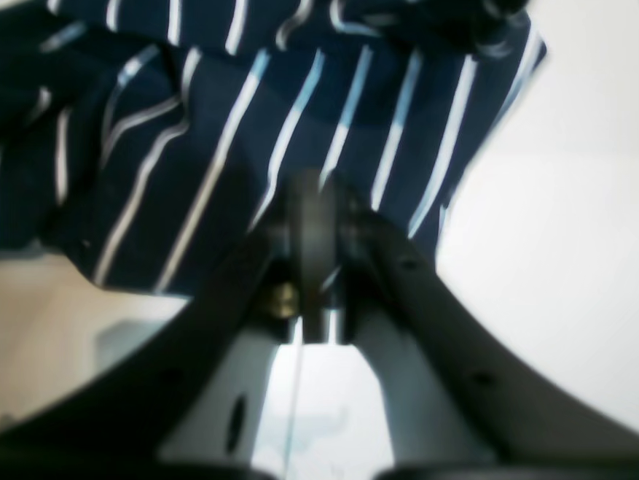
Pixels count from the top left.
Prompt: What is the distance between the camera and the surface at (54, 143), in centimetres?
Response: 19.2 centimetres.

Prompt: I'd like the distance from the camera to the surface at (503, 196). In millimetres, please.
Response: 295 millimetres.

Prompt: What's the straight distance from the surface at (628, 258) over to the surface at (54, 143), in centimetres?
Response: 42.2 centimetres.

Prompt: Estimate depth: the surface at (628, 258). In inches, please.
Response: 13.3 inches.

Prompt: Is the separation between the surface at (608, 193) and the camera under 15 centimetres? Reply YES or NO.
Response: NO.

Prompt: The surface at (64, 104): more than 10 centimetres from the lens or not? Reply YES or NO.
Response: YES.

